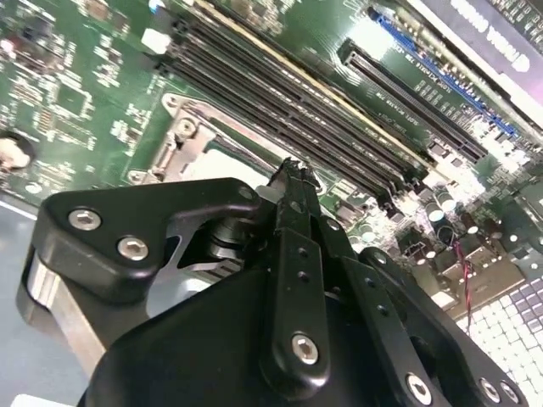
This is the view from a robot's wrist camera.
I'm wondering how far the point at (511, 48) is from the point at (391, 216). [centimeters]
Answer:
~11.0 cm
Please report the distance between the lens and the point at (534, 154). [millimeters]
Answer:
It's 177 mm away.
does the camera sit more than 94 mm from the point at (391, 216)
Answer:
yes
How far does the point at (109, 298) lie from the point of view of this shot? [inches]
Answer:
2.7 in from the camera.
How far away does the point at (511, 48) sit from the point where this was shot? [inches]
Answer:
Somewhere near 3.4 in.
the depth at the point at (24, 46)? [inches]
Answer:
5.9 in.
